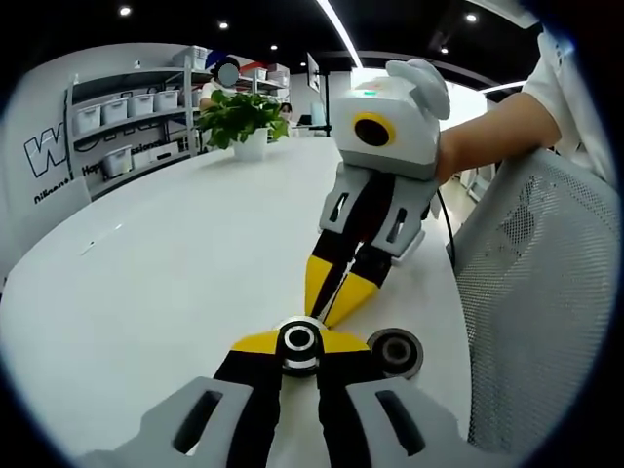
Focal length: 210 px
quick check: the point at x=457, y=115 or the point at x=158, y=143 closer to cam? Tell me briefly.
The point at x=158, y=143, it seems.
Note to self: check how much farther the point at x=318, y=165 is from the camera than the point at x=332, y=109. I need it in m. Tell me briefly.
About 0.517 meters.
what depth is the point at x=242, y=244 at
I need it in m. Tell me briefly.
Close to 0.247 meters.
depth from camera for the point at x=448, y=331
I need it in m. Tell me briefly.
0.132 meters or so.
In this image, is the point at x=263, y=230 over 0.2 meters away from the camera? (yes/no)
yes
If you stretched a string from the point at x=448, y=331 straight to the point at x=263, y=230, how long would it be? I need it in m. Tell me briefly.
Around 0.246 meters, point to point.
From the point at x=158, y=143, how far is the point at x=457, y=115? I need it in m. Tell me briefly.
Roughly 6.350 meters in a straight line.
